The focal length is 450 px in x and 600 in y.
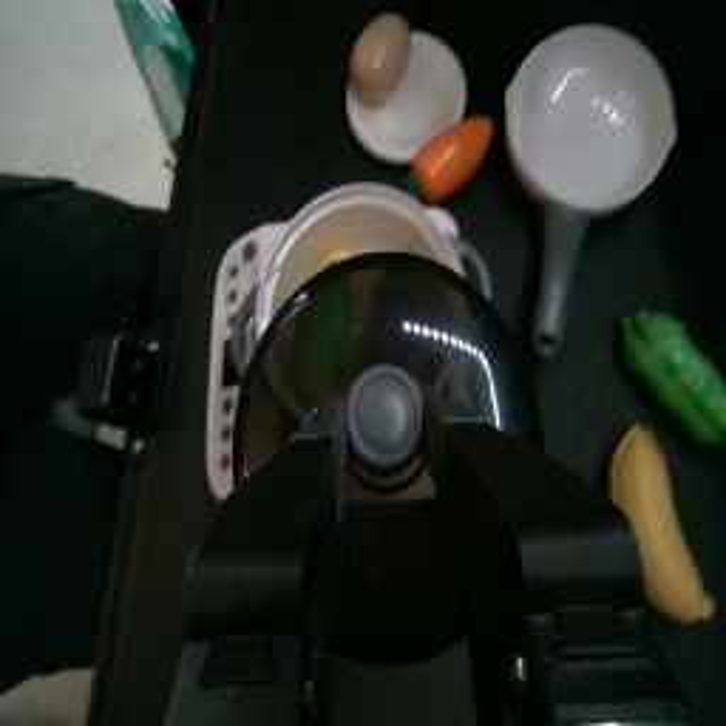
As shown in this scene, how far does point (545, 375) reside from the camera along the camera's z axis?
13.65 inches
